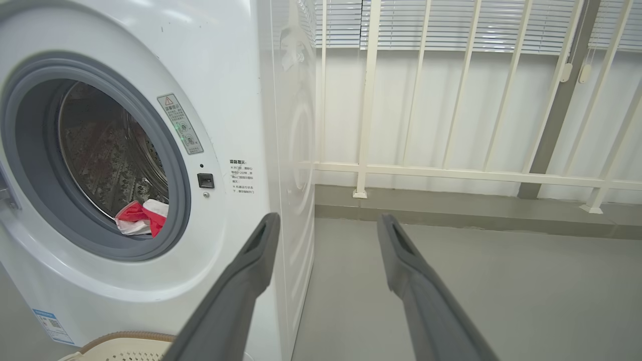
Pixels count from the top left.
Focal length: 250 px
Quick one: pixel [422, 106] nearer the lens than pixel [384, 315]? No.
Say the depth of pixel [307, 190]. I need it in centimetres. About 63.7 cm.
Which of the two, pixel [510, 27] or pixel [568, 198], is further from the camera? Pixel [568, 198].
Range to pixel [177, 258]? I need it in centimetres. About 42.8 cm.
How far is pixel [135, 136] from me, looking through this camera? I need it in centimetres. About 75.5 cm.
